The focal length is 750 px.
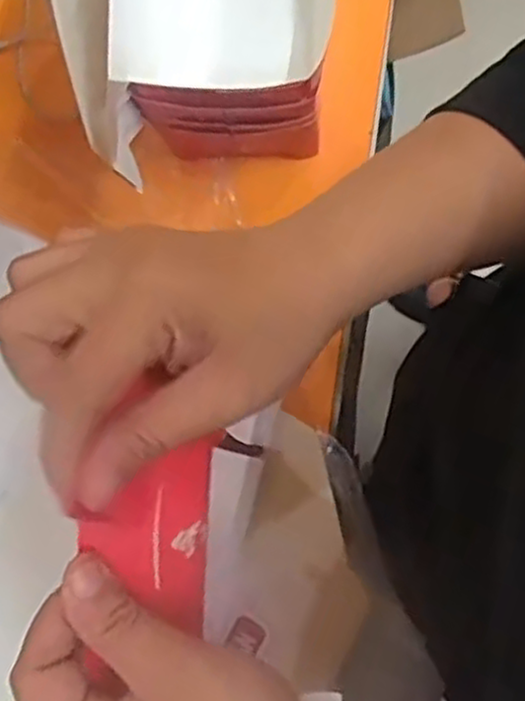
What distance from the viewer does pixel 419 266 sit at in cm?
30.4

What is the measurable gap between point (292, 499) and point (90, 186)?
26.5cm

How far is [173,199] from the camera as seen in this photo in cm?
53.9

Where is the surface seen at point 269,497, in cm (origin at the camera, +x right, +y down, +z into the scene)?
(0.5, 8.6, 46.4)

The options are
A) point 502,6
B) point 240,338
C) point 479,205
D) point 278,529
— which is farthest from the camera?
point 502,6

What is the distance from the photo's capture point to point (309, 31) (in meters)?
0.56

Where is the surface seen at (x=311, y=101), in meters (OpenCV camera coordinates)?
(0.032, -0.161, 0.467)

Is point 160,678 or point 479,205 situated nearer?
point 160,678

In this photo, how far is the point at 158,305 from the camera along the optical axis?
0.805 ft

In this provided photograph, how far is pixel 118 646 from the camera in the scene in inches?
10.89

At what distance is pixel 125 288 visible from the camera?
24.9 cm

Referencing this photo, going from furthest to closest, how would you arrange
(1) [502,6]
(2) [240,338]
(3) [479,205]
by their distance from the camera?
(1) [502,6]
(3) [479,205]
(2) [240,338]

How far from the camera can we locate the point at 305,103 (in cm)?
46.8

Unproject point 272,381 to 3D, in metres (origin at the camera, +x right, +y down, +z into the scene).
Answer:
(0.004, 0.010, 0.264)

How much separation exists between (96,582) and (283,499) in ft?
0.65

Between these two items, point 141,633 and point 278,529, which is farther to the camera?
point 278,529

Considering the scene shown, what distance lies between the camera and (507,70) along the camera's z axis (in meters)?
0.33

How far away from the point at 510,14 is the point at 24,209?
4.639 feet

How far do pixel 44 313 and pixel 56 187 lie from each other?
320 millimetres

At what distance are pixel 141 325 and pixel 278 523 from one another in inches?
9.79

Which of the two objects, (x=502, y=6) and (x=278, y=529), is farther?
(x=502, y=6)

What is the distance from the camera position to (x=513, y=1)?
5.121ft

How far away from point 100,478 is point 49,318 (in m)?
0.06
